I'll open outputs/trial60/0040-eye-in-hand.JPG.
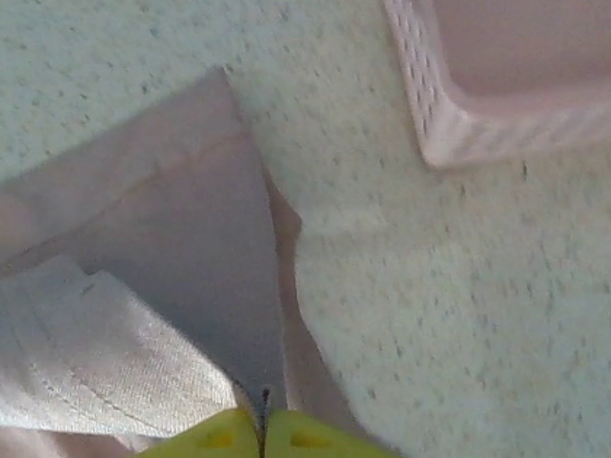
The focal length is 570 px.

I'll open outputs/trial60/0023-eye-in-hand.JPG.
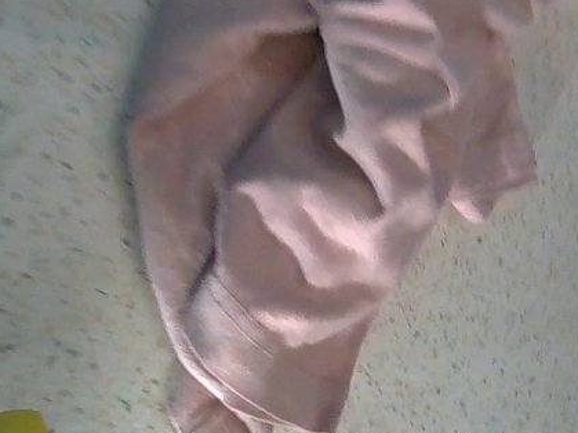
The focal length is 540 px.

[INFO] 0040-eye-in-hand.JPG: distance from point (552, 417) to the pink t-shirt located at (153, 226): 7.9 inches
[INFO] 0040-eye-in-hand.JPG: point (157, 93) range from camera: 12.0 inches
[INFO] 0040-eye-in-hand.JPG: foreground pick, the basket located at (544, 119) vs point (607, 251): the basket located at (544, 119)
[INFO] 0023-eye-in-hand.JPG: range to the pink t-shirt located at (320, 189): 7.8 inches
